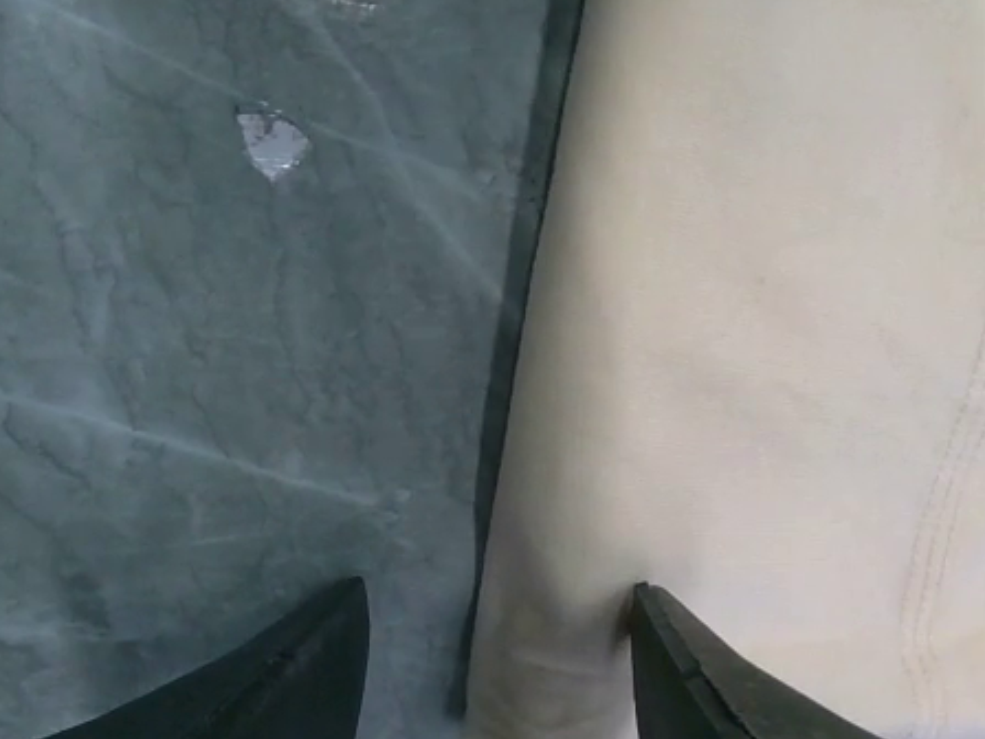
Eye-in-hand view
How far forward of the tool tip is the cream cloth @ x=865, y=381, along the tool axis, in millimeters? Just the number.
29
How much do the fingers need to go left or right to get in line with the cream cloth, in millimeters? Just the number. Count left as positive.
-63
